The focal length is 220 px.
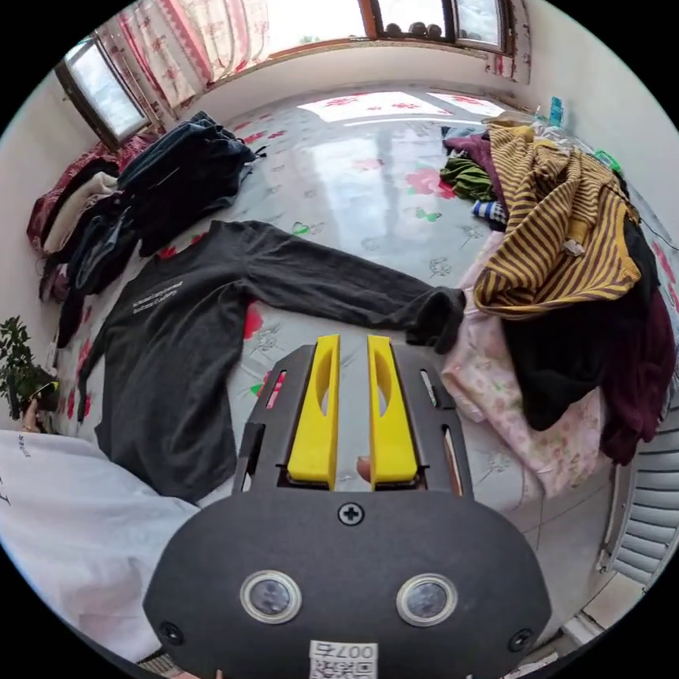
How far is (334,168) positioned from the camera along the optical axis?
0.515 meters

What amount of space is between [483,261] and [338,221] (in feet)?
0.953

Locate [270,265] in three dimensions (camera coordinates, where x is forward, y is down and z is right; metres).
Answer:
(0.410, -0.145, -0.136)

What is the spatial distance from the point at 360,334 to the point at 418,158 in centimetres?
56.1

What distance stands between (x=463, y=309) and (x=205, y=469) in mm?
440

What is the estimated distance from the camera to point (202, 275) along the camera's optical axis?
1.466 feet

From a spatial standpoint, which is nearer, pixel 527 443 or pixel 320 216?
pixel 527 443

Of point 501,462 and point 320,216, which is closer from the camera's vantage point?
point 501,462

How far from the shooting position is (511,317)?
0.230m

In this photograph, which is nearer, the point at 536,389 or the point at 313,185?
the point at 536,389

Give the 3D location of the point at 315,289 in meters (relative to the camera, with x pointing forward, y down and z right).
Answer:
(0.363, -0.083, -0.040)

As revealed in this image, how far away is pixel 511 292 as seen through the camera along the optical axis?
0.806 ft

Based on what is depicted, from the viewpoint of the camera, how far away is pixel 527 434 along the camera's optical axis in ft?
0.695

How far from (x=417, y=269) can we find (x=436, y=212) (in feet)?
0.553

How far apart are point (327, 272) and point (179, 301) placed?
35.3 centimetres

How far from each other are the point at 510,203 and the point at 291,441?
476mm

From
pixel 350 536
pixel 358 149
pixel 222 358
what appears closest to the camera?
pixel 350 536

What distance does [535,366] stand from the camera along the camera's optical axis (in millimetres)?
222

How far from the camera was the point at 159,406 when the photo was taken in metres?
0.346

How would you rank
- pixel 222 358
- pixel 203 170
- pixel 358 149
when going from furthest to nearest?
1. pixel 358 149
2. pixel 203 170
3. pixel 222 358

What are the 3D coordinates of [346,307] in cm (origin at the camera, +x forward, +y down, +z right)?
(33.5, -4.9, 1.1)

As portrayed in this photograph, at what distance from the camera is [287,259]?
40.5cm

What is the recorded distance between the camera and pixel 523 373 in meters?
0.232
